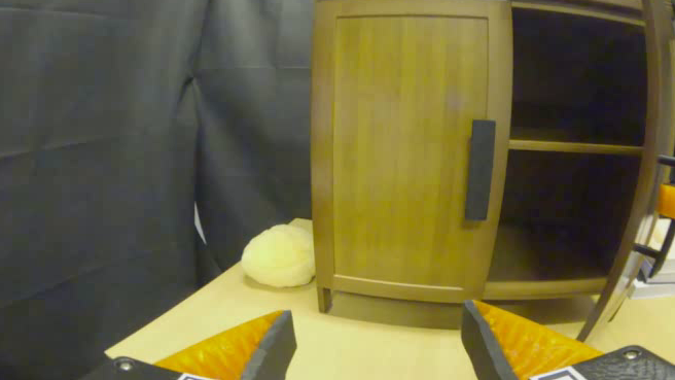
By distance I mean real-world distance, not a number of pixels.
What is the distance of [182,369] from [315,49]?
0.234 m

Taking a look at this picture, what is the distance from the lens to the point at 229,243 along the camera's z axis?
671mm

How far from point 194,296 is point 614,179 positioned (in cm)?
46.4

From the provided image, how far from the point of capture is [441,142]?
21.7cm

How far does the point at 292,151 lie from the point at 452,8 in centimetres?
44.9

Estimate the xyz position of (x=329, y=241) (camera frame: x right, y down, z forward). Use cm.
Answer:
(-0.7, 4.9, 26.9)

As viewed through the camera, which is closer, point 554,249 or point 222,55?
point 554,249

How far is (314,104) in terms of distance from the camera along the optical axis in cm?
23.7

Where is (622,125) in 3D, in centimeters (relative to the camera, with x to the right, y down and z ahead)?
(28.1, -6.2, 23.0)

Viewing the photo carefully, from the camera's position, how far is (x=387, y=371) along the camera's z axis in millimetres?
224

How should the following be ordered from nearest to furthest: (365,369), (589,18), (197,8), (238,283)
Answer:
(589,18)
(365,369)
(238,283)
(197,8)

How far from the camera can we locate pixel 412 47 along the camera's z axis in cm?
20.2

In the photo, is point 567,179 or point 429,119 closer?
point 429,119

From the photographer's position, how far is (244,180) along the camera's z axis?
0.629 m

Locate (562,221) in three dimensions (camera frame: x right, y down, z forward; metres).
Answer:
(0.298, 0.060, 0.366)

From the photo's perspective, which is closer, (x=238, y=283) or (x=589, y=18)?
(x=589, y=18)

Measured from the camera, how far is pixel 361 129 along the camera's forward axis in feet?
0.759

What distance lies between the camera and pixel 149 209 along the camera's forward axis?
501mm

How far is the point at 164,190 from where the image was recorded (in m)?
0.526

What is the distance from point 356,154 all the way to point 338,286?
0.443ft

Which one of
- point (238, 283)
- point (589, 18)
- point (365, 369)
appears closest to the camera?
point (589, 18)

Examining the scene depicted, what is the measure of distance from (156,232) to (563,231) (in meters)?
0.626

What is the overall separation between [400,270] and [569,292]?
0.158 meters
